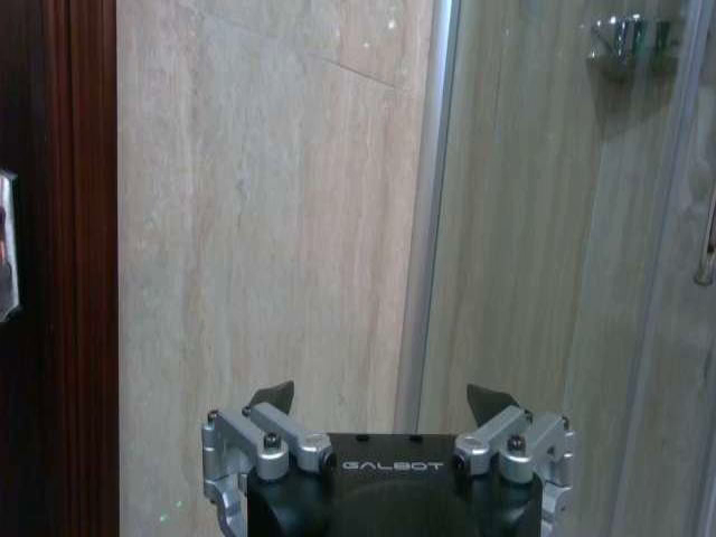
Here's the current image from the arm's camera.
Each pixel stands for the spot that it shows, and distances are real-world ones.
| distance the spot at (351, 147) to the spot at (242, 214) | 0.206 meters. |
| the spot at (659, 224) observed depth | 0.456 meters. |
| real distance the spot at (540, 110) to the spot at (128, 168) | 0.584 meters. |
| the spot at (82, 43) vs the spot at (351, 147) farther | The spot at (351, 147). |
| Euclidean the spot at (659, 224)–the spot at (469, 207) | 0.276 meters. |
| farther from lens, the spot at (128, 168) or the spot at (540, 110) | The spot at (540, 110). |
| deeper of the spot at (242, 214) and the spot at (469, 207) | The spot at (469, 207). |
